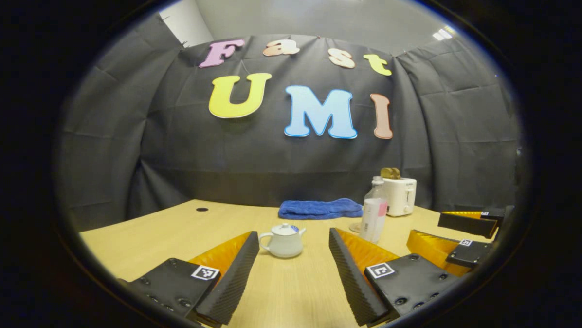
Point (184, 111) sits 703 mm from the camera.
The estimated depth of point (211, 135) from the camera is 715 mm.
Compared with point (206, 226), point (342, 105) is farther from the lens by 314 mm.
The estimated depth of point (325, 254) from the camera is 307 mm.
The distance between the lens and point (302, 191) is 741 mm.
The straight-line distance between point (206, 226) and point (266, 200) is 355 mm.
